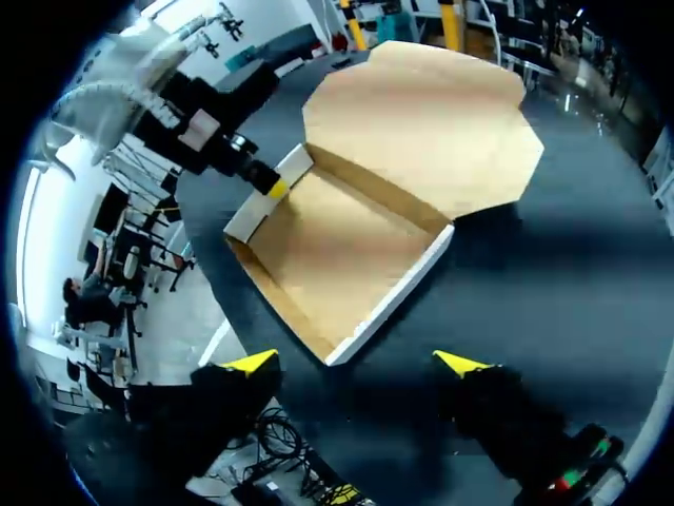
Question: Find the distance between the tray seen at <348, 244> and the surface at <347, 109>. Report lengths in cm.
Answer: 15.9 cm

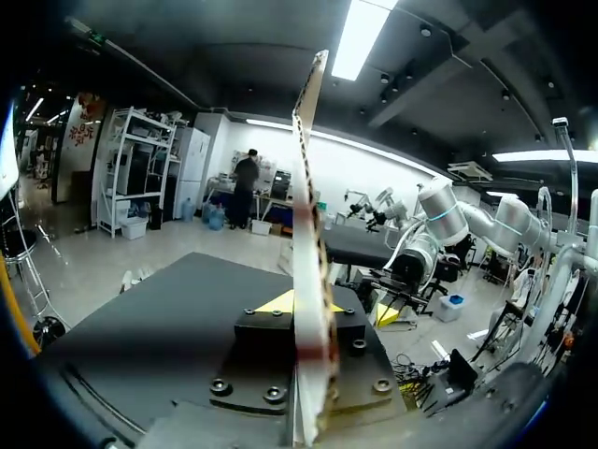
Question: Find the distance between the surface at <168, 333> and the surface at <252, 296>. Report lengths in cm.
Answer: 28.7 cm

